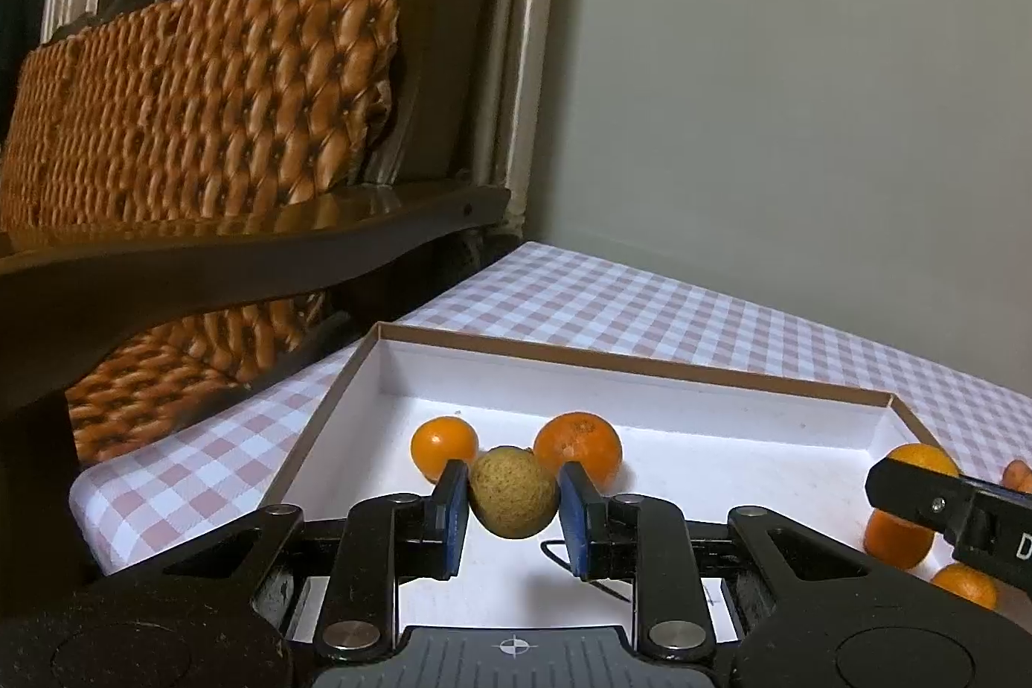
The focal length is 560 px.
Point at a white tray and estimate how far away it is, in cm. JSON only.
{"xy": [670, 381], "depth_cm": 30.4}
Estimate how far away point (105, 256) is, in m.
0.221
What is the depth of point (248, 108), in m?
0.565
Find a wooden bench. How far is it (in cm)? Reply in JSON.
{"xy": [202, 123], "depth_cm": 60.3}
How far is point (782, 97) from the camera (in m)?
0.509
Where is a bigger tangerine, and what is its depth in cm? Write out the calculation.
Location: (577, 447)
Endpoints: (538, 432), (622, 460)
Apparent span = sqrt((622 - 538)**2 + (460 - 432)**2) = 89 px
True span ~ 4.1 cm
Distance = focal length * true span / apparent span = 560 * 4.1 / 89 = 25.8 cm
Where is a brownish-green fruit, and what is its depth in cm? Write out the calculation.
Location: (515, 493)
Endpoints: (514, 446), (514, 539)
Apparent span = 539 - 446 = 93 px
True span ~ 2.4 cm
Distance = focal length * true span / apparent span = 560 * 2.4 / 93 = 14.5 cm
